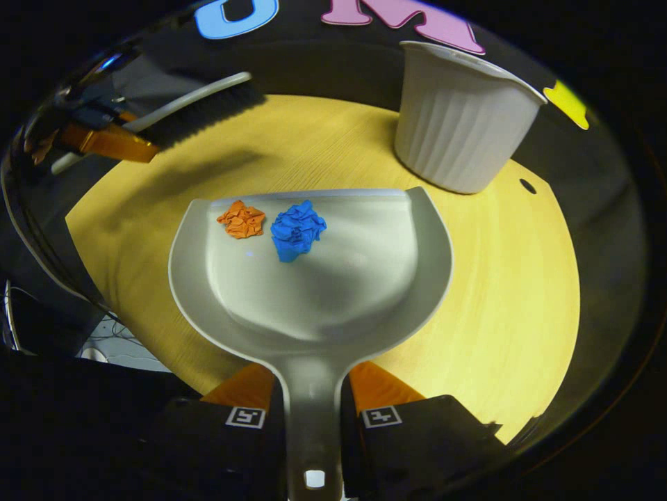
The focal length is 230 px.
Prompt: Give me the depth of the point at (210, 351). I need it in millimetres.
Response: 144 mm.

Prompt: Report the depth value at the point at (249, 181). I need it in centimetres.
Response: 24.3 cm.

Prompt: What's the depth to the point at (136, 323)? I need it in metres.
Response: 0.142 m.

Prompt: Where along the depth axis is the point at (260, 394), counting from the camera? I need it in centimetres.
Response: 8.1 cm.

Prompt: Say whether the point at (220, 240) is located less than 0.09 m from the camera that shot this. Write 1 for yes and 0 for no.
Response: 0

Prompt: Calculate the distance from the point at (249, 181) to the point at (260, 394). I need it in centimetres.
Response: 24.7 cm.

